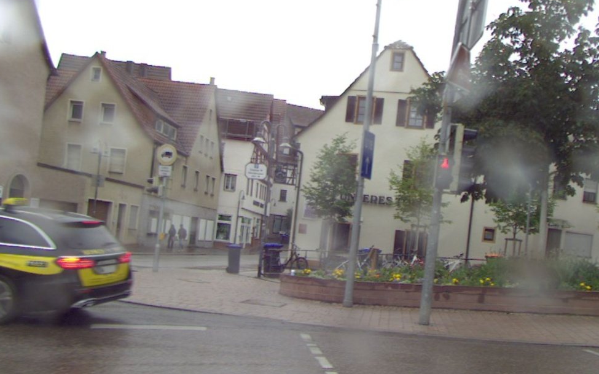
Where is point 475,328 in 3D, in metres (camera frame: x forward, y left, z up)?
(9.59, -2.82, -2.18)

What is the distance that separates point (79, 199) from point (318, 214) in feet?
40.9

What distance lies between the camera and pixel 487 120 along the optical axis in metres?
14.1

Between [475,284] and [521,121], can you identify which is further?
[521,121]

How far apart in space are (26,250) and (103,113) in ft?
117

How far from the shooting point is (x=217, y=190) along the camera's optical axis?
53.6 meters

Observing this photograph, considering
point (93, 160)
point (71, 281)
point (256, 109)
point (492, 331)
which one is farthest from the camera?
point (256, 109)

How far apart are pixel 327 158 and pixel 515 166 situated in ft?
40.3

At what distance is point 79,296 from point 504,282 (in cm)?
851

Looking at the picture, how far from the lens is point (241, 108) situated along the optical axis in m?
58.2

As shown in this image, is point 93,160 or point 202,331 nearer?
point 202,331

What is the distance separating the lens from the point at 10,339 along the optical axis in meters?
6.86

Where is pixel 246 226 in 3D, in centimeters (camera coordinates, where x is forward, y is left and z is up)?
(5867, 524, -372)

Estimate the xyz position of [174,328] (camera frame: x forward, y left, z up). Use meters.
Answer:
(7.65, 1.61, -1.75)

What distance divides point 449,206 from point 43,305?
24004mm

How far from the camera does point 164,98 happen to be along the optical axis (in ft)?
58.4

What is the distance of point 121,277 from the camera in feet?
24.7

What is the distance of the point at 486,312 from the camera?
441 inches

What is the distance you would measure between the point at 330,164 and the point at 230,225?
1106 inches

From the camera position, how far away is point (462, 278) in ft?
41.7

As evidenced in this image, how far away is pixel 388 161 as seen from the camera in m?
29.9

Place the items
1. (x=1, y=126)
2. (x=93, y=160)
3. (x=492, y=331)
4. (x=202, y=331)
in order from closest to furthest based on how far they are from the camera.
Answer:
1. (x=202, y=331)
2. (x=492, y=331)
3. (x=1, y=126)
4. (x=93, y=160)
